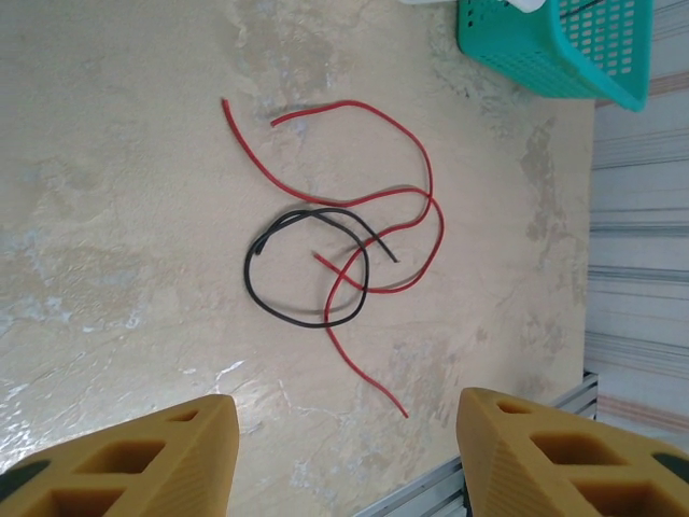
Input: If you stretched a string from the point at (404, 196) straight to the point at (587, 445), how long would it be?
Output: 30.6 centimetres
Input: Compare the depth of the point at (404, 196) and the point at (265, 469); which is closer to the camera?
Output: the point at (265, 469)
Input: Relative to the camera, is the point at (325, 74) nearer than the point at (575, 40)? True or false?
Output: true
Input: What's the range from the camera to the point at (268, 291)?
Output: 27.8 centimetres
